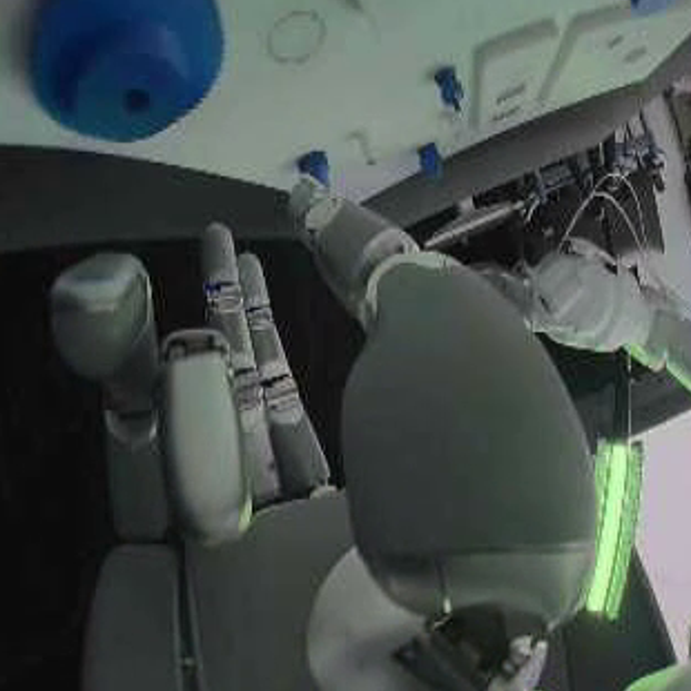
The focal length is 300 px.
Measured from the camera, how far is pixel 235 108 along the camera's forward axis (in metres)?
0.12

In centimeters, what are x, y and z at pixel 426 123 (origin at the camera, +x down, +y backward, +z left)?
(-13.9, -20.9, -6.5)

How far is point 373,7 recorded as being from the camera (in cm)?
9.1

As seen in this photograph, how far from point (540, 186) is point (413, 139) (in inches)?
48.28

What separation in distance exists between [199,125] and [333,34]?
0.07m

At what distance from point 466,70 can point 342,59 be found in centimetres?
8.9

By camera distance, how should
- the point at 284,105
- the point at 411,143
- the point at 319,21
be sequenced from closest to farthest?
the point at 319,21 → the point at 284,105 → the point at 411,143

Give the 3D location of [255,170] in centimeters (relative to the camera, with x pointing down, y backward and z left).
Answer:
(-9.6, -18.8, 6.2)

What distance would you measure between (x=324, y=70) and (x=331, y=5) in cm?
3.5

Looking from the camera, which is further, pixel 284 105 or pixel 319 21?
pixel 284 105

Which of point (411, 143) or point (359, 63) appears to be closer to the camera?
point (359, 63)

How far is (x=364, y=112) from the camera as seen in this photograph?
0.554 feet

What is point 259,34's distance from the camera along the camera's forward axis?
0.288ft

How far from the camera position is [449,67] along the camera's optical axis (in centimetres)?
14.3

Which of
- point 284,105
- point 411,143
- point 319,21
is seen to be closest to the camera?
point 319,21

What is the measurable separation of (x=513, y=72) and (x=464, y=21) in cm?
7.3

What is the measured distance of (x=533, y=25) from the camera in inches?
4.34

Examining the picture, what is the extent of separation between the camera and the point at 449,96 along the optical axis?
0.15m

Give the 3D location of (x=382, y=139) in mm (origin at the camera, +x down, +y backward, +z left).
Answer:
(-129, -214, -30)

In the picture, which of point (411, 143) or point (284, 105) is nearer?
point (284, 105)

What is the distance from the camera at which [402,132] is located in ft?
0.70

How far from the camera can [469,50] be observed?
12.9 centimetres

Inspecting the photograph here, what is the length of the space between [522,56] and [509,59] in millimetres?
11
